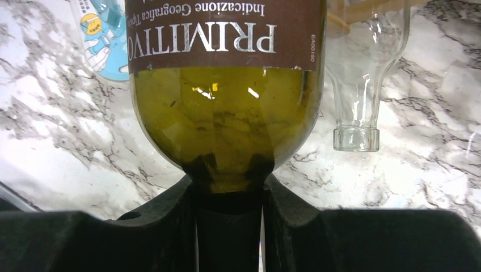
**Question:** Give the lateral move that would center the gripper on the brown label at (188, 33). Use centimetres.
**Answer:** Left by 1.2 cm

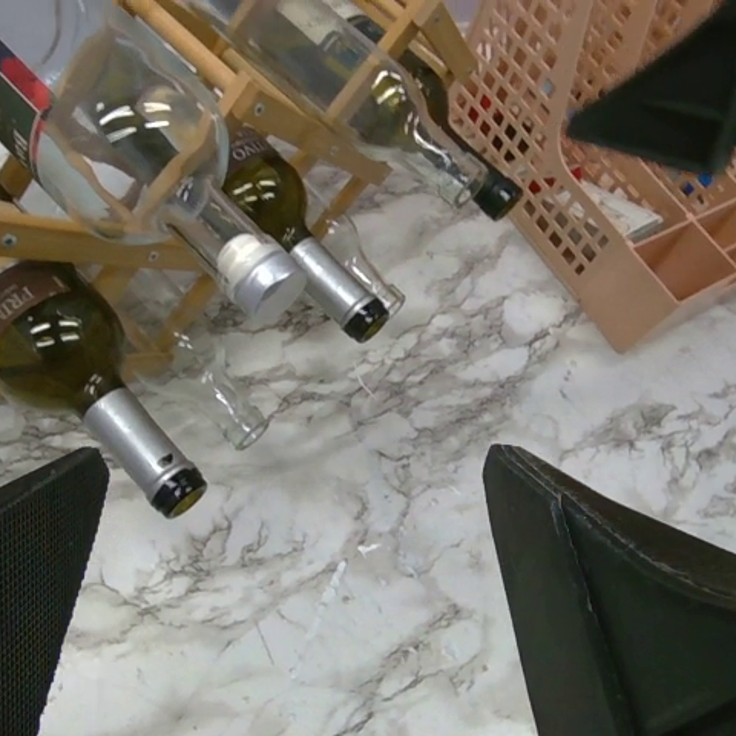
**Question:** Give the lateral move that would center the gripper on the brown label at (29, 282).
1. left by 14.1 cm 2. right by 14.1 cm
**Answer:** 1

